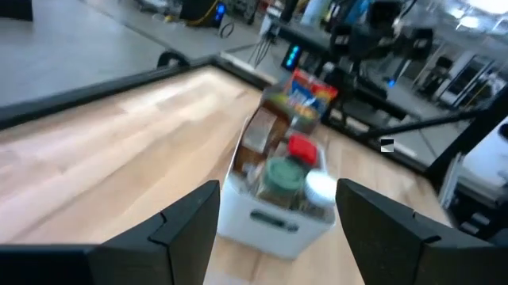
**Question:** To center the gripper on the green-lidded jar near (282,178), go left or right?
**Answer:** Right, judging by the image.

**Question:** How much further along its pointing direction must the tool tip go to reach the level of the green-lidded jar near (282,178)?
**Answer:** 141mm.

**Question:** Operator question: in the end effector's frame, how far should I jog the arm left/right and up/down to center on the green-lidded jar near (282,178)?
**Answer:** It's 17mm to the right and 68mm down.

